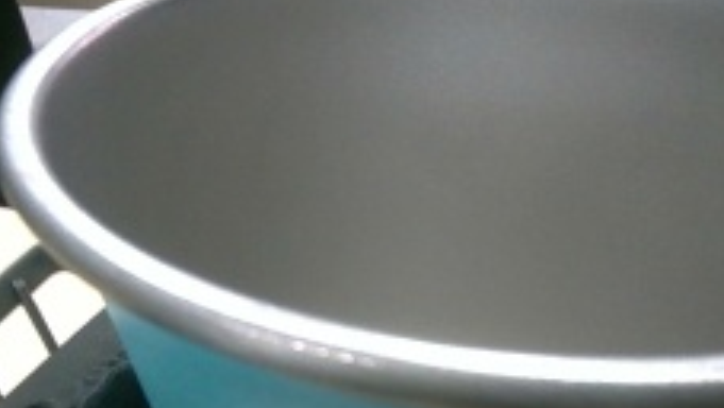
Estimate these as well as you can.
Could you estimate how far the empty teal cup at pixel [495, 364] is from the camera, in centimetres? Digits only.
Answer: 3.5
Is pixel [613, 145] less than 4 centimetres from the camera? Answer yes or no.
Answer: No
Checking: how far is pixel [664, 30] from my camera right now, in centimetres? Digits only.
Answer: 8.5
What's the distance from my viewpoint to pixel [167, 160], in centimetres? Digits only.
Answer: 7.7
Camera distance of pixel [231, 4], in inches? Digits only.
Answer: 3.2
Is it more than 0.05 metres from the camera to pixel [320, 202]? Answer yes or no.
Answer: Yes
